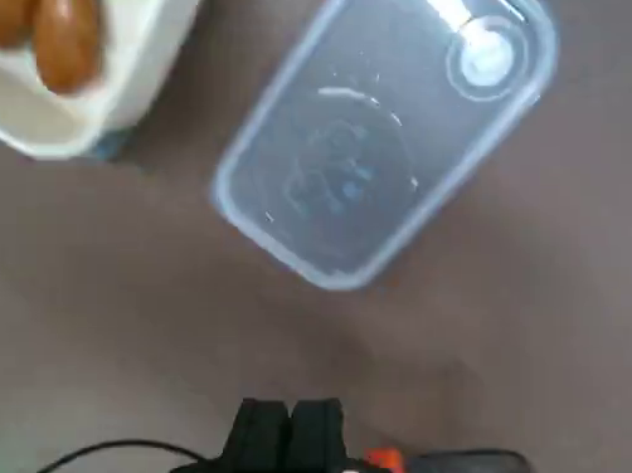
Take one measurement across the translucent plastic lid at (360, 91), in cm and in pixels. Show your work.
Real span ~ 11.7 cm
Endpoints: (297, 46), (472, 172)
Span in pixels = sqrt((472 - 297)**2 + (172 - 46)**2) = 216 px
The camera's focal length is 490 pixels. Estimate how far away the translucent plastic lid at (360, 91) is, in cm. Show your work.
Depth = focal length * real span / span in pixels = 490 * 11.7 / 216 = 26.5 cm
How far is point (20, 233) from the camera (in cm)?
32.4
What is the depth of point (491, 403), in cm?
33.2
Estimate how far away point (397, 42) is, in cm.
25.0
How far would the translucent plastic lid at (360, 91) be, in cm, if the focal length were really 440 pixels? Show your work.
Depth = focal length * real span / span in pixels = 440 * 11.7 / 216 = 23.8 cm
